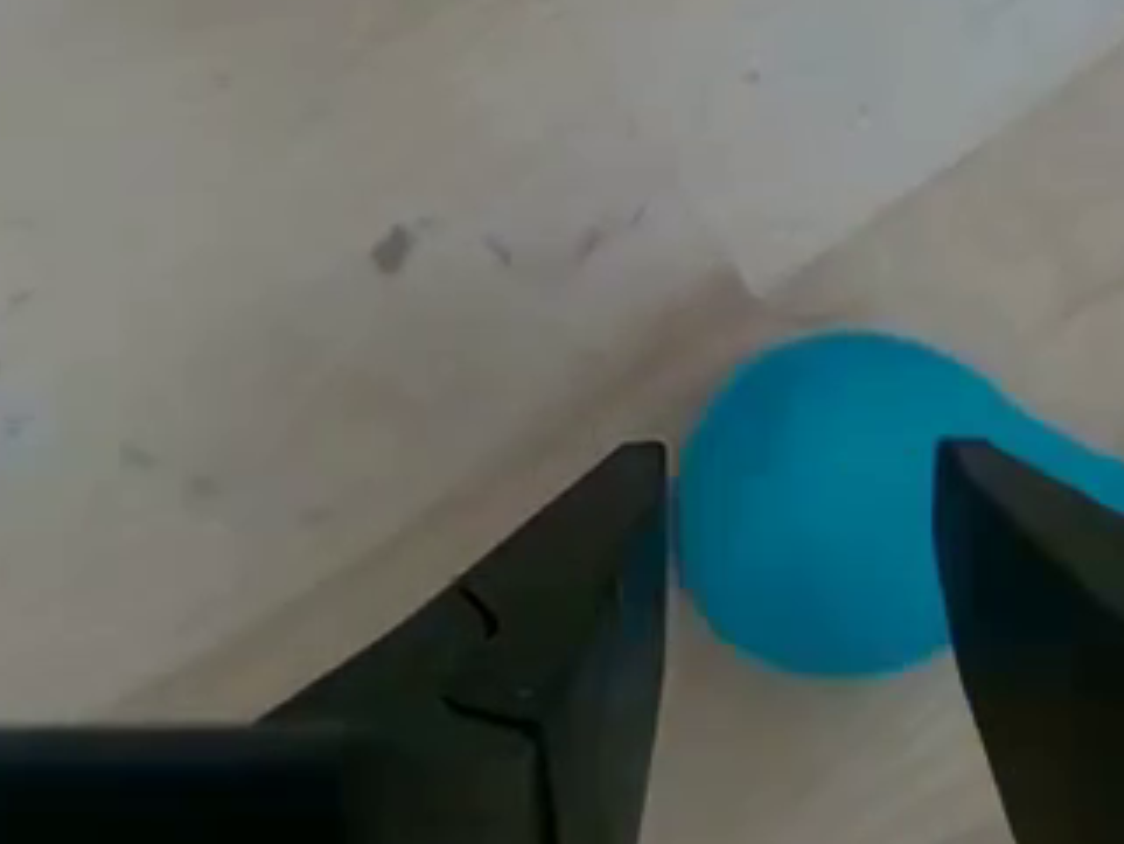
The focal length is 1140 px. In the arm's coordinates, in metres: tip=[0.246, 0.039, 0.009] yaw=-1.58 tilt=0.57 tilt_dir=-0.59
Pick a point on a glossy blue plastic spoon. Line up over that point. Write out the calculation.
Glossy blue plastic spoon: at (863, 506)
Going straight down, the gripper lands at: (769, 474)
Gap right in the picture ≈ 0.010 m
Gap up in the picture ≈ -0.004 m
Picture right, in the arm's axes = (cos(yaw), sin(yaw)) = (cos(-1.58), sin(-1.58)) = (-0.009, -1.000)
Picture up, in the arm's axes = (-sin(yaw), cos(yaw)) = (1.000, -0.009)
Move = gap right × picture right + gap up × picture up = 0.010 × (-0.009, -1.000) + (-0.004) × (1.000, -0.009) = (-0.004, -0.010) m
Target = tip + move = (0.246, 0.039) + (-0.004, -0.010) = (0.242, 0.029) m
Distance to move = √((-0.004)² + (-0.010)²) = 0.011 m
Lined up already (within 0.02 m)? 0.011 < 0.02, so yes
